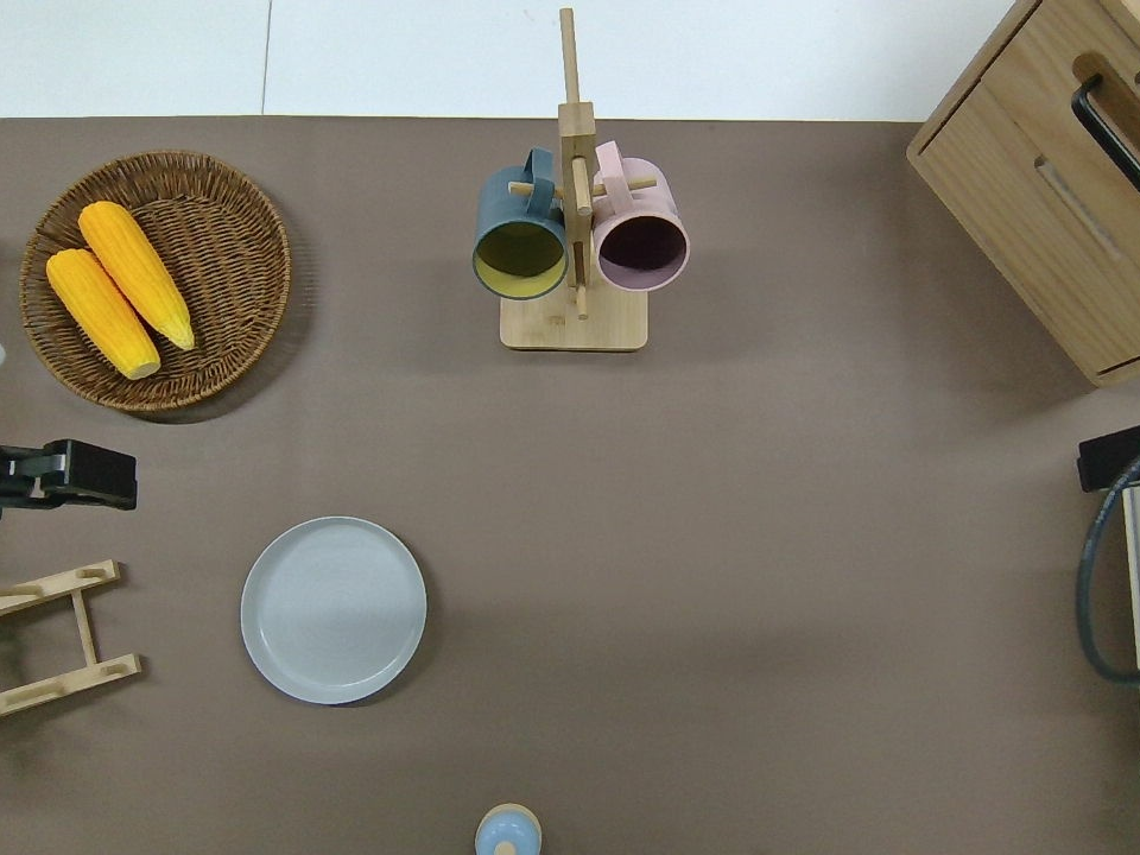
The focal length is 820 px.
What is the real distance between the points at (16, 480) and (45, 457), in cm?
2.4
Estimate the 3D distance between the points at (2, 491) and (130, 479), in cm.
7.7
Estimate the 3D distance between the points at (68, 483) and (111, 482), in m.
0.04
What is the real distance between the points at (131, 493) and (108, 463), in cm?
4.5
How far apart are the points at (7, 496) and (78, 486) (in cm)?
4.0
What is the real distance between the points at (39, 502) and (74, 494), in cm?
1.8
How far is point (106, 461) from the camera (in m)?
0.49
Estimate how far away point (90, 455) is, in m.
0.47
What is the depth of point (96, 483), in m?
0.47
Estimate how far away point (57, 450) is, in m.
0.45
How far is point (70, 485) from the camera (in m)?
0.45
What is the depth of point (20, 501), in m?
0.46
